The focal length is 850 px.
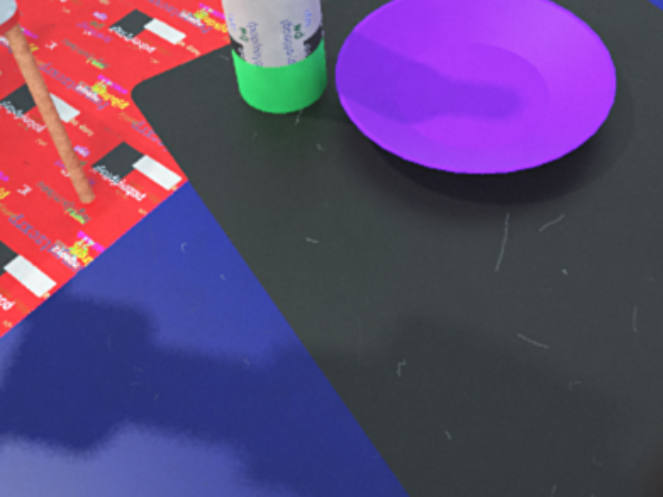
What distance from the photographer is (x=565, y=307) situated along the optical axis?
1.503 feet

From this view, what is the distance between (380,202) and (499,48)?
0.158m

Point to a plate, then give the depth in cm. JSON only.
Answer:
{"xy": [475, 78], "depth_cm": 56.4}

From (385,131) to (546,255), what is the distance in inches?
4.92

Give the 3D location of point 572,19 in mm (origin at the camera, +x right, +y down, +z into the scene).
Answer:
(163, -155, 564)

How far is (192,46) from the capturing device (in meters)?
1.960

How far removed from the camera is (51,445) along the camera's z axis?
0.433 metres

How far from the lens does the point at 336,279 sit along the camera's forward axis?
480 mm

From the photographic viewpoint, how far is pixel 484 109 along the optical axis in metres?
0.546

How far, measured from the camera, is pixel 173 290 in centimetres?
48.3

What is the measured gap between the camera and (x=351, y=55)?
0.560m

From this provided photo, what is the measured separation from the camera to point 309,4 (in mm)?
507

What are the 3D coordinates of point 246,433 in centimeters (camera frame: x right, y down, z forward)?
(-4.2, 9.1, 42.9)

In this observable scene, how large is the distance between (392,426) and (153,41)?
5.625ft
